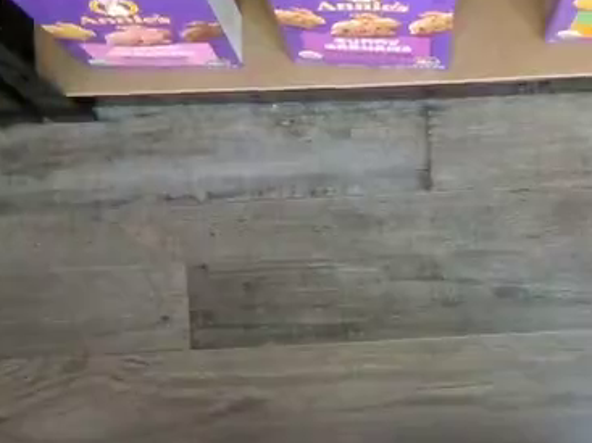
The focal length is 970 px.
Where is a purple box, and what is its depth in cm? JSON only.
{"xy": [349, 8], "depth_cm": 73.2}
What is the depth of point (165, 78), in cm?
87.2
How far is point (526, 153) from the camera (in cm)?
93.0
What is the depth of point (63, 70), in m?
0.875
